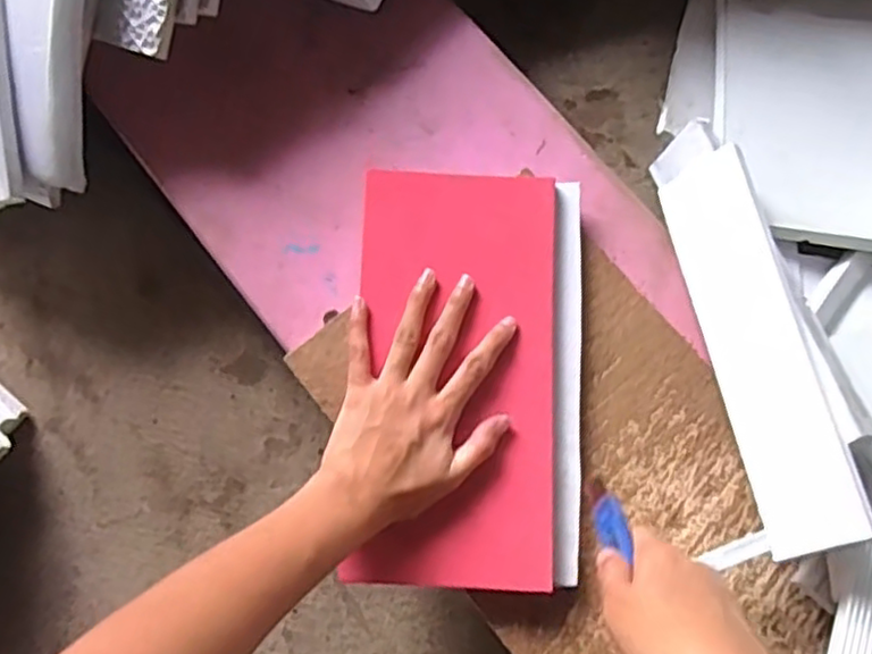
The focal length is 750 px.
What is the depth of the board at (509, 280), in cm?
49.1
